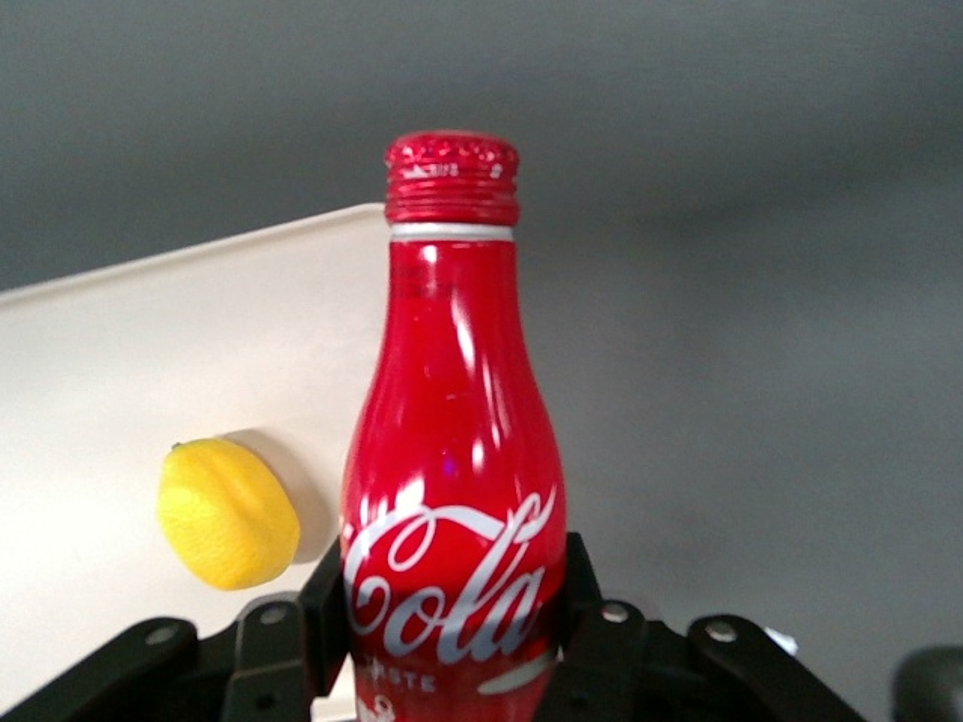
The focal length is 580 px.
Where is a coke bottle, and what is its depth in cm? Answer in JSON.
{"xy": [453, 492], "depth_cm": 11.8}
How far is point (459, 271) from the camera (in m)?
0.121
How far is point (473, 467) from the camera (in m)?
0.118
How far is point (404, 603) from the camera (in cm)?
12.0
